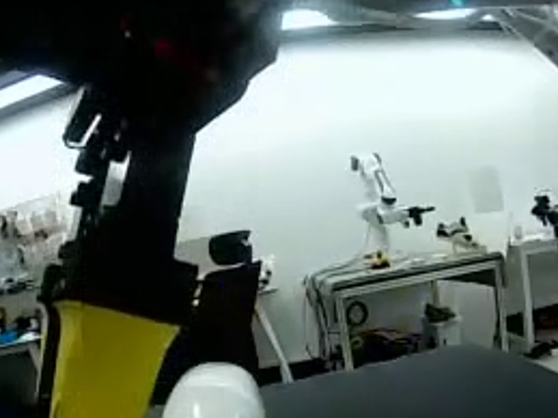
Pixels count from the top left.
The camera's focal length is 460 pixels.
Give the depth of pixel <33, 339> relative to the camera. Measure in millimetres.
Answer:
About 2419 millimetres
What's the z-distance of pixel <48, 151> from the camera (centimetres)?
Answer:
About 321.1 centimetres
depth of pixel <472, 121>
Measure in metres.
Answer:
About 3.291 metres
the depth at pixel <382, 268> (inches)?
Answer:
About 94.5 inches
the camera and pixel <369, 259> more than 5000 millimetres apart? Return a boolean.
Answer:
False
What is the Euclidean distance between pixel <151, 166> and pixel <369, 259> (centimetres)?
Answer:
About 280.2 centimetres
